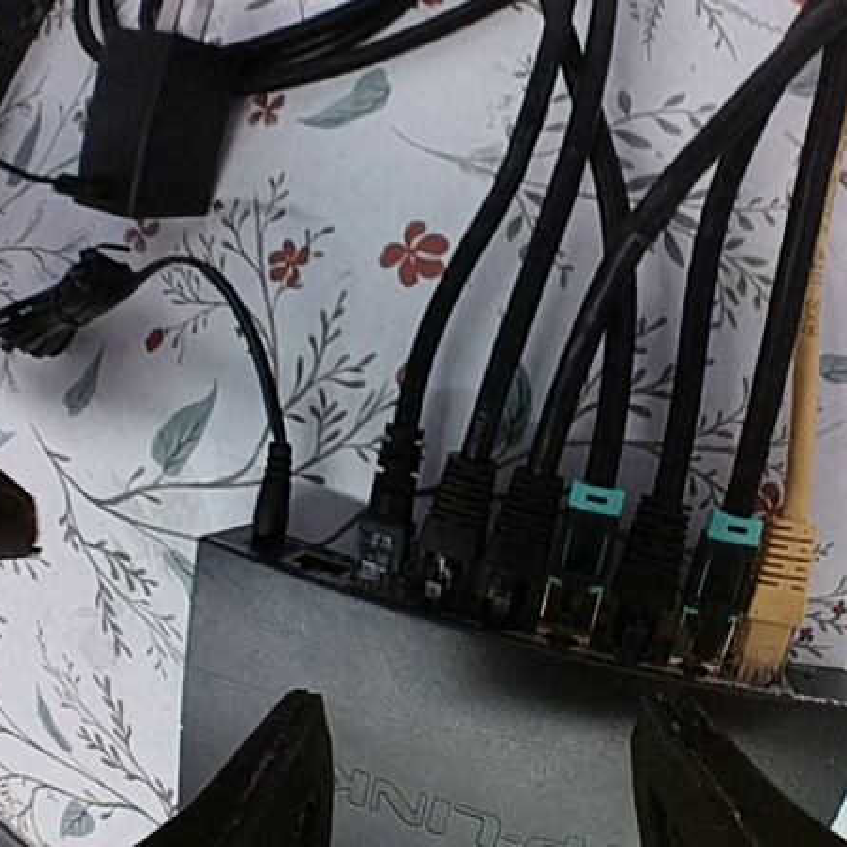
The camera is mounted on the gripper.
Out of the power adapter at pixel [152, 120] and the switch at pixel [509, 736], the one positioned farther from the gripper's fingertips is the power adapter.
The gripper backs away from the thin power lead at pixel [267, 503] by moving to the right.
The thin power lead at pixel [267, 503] is the target; the vertical direction the power adapter at pixel [152, 120] needs to travel in the image is down.
